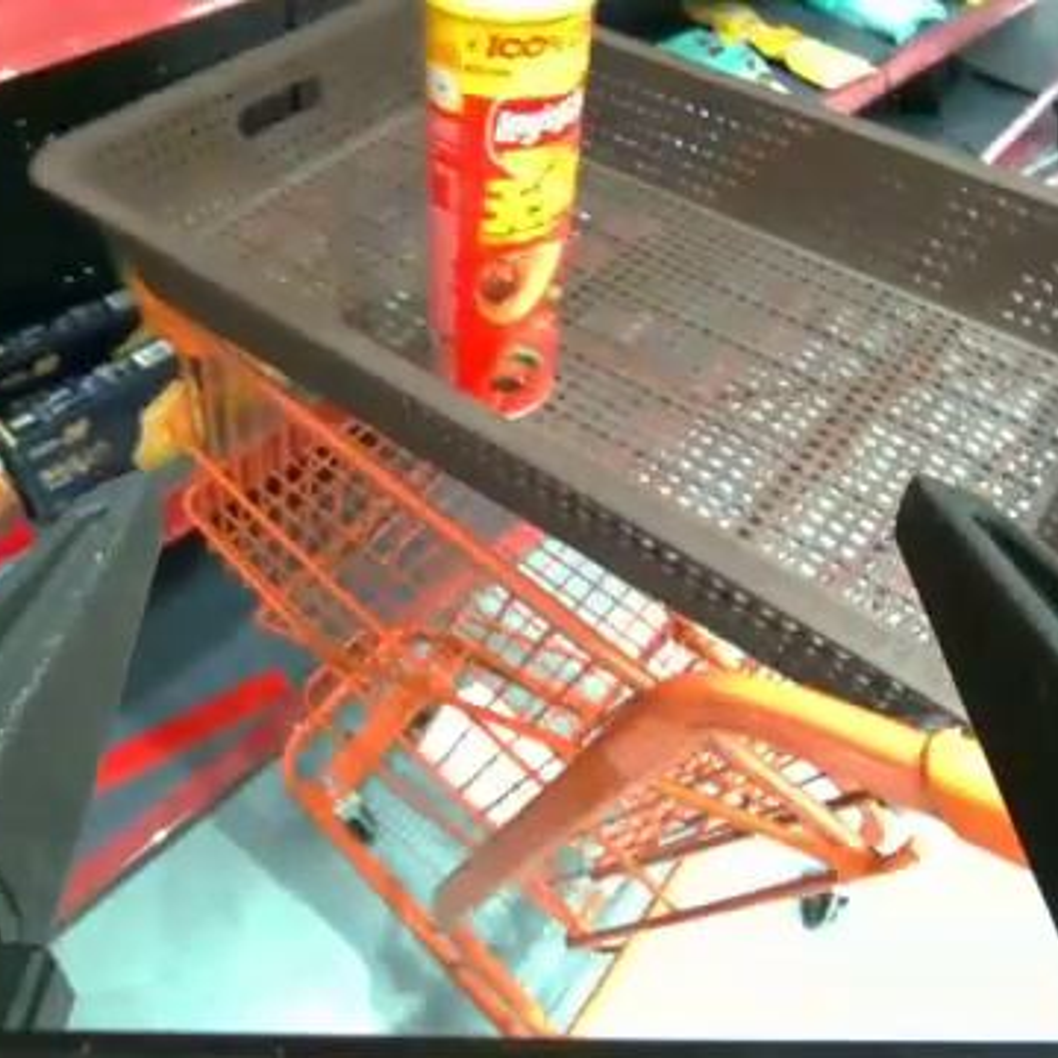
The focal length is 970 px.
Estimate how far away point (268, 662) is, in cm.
117.3
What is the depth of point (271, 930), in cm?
103.8
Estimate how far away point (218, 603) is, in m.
1.190
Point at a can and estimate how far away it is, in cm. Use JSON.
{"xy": [509, 48], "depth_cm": 33.6}
